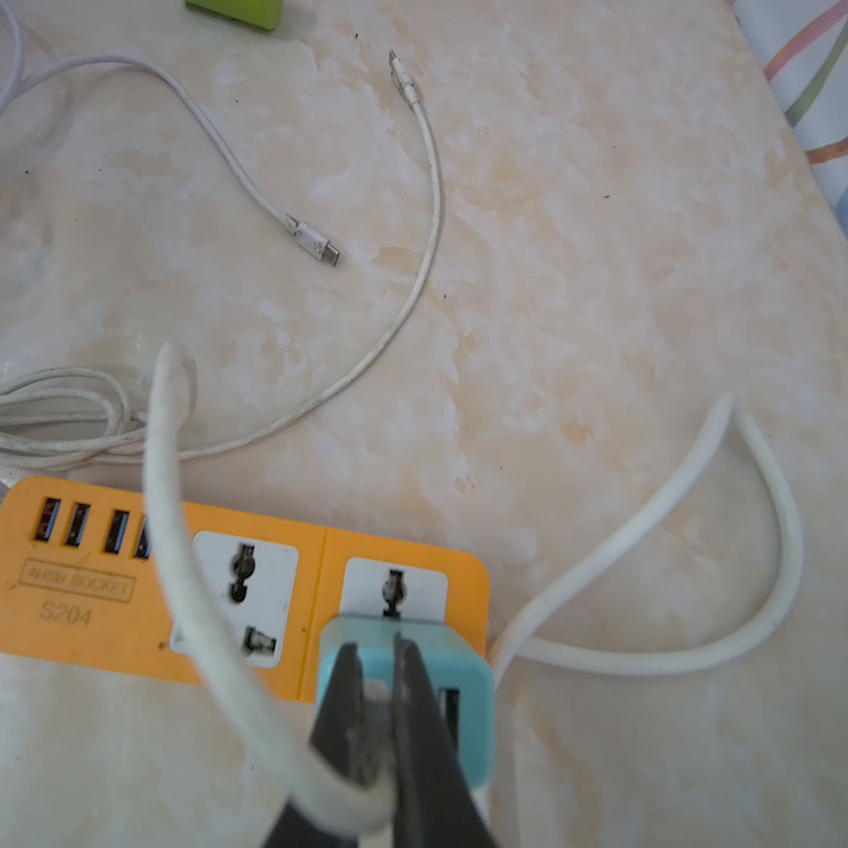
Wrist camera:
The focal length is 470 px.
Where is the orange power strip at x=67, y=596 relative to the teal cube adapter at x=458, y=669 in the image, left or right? Left.
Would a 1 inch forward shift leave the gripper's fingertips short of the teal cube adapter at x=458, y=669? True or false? False.
